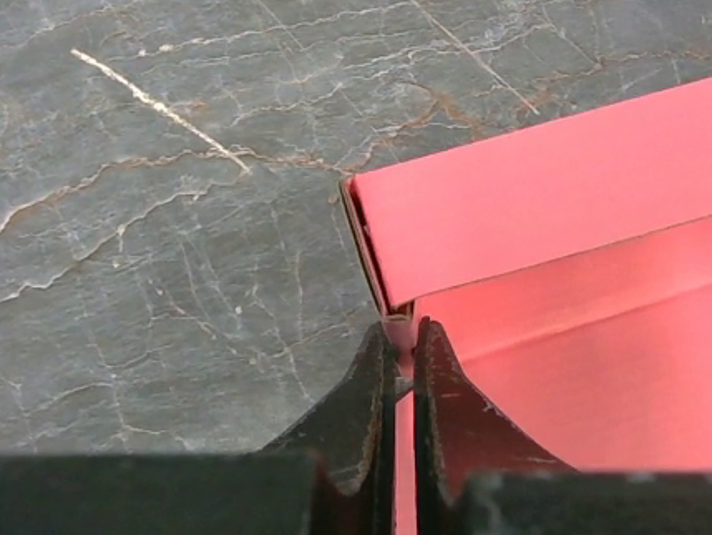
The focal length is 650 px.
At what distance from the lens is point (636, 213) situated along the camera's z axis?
3.98 inches

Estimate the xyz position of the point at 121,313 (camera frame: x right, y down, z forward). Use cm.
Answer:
(-6.3, 1.2, 18.3)

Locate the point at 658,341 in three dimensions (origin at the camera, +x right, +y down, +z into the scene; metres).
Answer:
(0.083, 0.020, 0.171)

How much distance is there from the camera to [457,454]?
79mm

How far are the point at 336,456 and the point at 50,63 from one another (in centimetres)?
17.6

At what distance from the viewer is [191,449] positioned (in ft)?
0.565

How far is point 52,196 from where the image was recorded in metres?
0.193

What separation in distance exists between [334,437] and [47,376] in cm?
12.0

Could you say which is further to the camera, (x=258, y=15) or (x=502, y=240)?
(x=258, y=15)

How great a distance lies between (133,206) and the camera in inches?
7.54

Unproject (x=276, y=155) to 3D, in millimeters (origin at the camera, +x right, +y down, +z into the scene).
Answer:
(-23, -33, 195)

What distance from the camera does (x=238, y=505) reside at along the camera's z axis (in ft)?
0.110

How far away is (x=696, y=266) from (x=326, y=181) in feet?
0.356

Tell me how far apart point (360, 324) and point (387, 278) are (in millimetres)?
78

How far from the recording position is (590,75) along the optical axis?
7.85 inches

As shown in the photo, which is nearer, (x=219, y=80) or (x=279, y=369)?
(x=279, y=369)

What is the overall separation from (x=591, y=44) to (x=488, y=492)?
0.202m

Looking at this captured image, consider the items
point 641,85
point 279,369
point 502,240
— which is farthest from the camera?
point 641,85

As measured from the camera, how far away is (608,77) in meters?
0.199

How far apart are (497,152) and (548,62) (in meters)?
0.113

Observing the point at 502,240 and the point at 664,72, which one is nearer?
the point at 502,240

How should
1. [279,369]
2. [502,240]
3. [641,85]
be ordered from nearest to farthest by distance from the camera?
[502,240], [279,369], [641,85]

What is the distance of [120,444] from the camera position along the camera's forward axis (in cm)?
17.3
